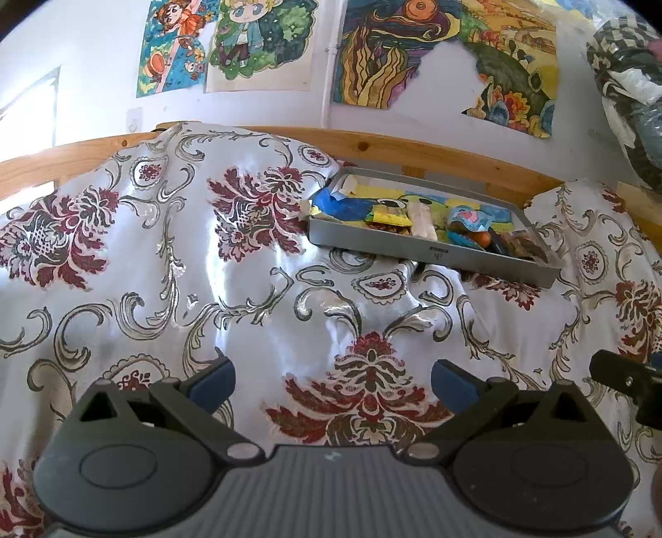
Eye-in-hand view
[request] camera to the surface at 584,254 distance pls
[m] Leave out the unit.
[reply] 0.373
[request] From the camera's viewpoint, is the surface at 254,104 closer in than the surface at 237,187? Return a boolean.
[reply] false
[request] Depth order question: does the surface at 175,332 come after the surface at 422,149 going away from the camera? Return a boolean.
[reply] false
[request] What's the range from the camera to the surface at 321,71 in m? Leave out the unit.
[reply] 0.551
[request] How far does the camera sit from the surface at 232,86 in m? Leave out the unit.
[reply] 0.582
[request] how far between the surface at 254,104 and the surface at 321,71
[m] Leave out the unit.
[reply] 0.171
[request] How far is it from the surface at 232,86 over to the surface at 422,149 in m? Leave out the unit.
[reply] 0.461
